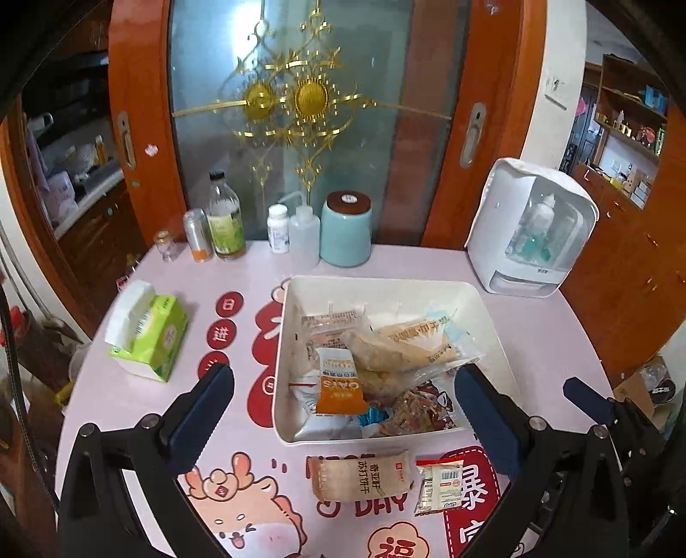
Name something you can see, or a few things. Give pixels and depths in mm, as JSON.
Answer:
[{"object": "tabletop", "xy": [537, 326], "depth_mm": 481}, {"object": "small red-topped packet", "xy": [440, 485], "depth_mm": 254}, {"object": "tan cracker packet", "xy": [359, 472], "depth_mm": 272}]

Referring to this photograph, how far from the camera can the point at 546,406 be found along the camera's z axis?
1.124ft

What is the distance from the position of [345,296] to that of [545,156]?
0.614 m

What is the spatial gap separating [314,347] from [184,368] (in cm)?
22.2

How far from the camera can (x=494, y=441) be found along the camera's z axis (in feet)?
0.224

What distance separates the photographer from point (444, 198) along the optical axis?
572 millimetres

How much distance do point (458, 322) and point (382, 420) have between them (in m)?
0.256

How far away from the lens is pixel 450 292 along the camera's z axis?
1.427 ft

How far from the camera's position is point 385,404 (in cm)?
31.3

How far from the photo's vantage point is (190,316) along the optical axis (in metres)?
0.435

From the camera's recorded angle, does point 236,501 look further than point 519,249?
No

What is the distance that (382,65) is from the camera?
14.55 inches

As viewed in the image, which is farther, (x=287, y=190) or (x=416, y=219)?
(x=416, y=219)

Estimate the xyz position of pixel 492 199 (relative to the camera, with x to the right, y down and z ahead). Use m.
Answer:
(0.322, -0.194, 0.472)

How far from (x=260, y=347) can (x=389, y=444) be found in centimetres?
24.8

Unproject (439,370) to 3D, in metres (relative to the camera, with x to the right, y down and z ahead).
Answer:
(0.144, 0.116, 0.356)

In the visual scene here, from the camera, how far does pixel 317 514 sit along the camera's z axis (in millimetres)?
237

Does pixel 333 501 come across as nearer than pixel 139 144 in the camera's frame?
Yes
